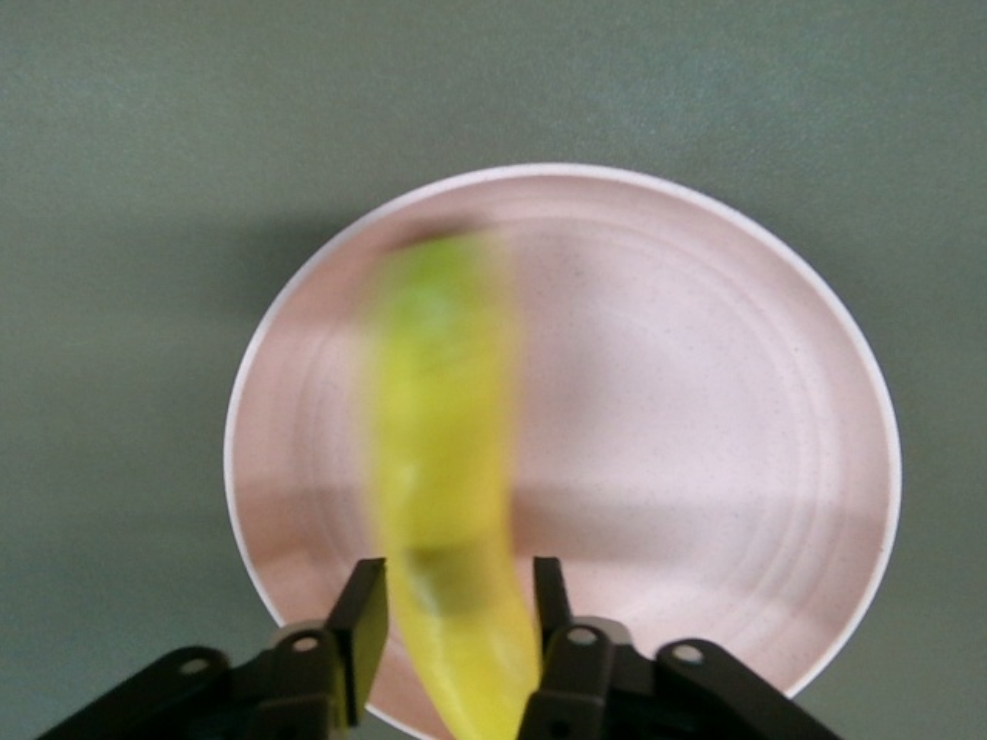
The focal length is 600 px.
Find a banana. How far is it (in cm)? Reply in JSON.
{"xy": [443, 327], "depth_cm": 13.9}
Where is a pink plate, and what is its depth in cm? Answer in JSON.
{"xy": [711, 463], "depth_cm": 18.6}
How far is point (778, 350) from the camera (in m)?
0.168
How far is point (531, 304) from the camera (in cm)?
17.7
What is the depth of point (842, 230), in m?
0.169
